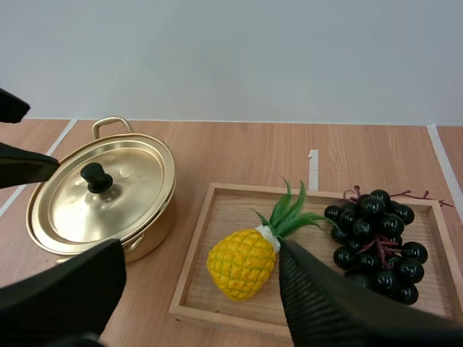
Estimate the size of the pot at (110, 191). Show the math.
Real size ~ 16.0 cm
Opposite edges: (61, 255), (163, 144)
Size in pixels = sqrt((163 - 61)**2 + (255 - 144)**2) = 151 px
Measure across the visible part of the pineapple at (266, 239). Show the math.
Real size ~ 11.2 cm
Opposite edges: (216, 285), (303, 206)
Size in pixels = sqrt((303 - 216)**2 + (285 - 206)**2) = 118 px
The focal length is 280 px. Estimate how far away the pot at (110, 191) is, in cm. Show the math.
Depth = focal length * real size / size in pixels = 280 * 16.0 / 151 = 29.7 cm
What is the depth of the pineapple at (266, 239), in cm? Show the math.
Depth = focal length * real size / size in pixels = 280 * 11.2 / 118 = 26.6 cm
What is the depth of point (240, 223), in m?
0.34
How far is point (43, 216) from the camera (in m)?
0.31
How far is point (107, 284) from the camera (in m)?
0.10
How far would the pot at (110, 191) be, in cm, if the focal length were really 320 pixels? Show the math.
Depth = focal length * real size / size in pixels = 320 * 16.0 / 151 = 33.9 cm
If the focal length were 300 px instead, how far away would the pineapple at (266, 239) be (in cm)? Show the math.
Depth = focal length * real size / size in pixels = 300 * 11.2 / 118 = 28.5 cm
